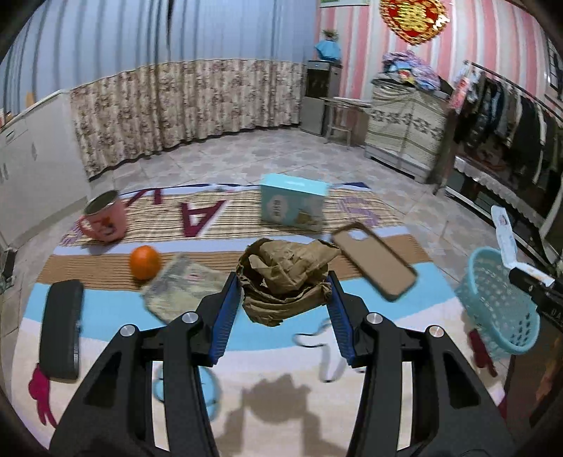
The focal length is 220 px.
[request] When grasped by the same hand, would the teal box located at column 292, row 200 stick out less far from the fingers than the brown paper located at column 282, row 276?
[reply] No.
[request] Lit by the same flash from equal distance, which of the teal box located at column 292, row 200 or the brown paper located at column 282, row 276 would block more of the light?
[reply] The teal box.
